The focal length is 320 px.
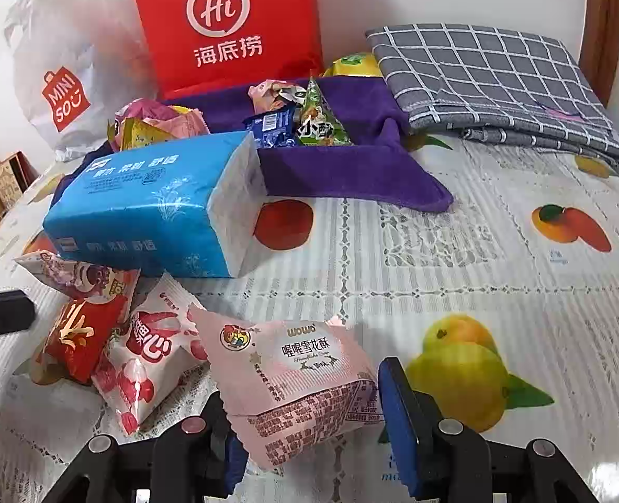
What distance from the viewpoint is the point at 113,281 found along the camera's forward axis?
0.592ft

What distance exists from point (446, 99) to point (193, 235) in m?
0.28

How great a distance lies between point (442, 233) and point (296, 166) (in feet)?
0.36

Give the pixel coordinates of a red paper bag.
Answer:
(227, 10)

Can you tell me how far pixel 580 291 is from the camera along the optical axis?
0.491ft

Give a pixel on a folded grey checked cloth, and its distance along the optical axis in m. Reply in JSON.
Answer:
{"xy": [489, 73], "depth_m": 0.330}

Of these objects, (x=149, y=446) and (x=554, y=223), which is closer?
(x=149, y=446)

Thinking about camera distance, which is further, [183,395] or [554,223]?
[554,223]

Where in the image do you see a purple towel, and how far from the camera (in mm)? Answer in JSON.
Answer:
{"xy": [351, 171], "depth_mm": 220}

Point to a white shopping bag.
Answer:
[55, 66]

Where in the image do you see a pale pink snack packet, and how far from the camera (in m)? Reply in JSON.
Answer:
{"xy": [295, 376], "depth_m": 0.091}

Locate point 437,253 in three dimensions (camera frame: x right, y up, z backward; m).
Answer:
(0.078, 0.000, -0.186)

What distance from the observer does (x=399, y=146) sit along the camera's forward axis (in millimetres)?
210

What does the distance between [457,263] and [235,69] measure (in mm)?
363

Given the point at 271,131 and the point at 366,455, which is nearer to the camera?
the point at 366,455

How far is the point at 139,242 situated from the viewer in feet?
0.58

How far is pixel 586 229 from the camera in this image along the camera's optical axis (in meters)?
0.19

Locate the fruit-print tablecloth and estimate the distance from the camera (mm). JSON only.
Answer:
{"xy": [474, 260], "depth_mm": 178}

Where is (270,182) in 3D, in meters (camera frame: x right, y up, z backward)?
(-0.030, 0.052, -0.239)

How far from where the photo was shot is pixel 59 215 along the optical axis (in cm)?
17.7

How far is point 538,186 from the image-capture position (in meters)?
0.23

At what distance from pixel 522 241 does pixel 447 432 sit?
0.17 m

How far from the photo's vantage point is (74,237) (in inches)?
7.20
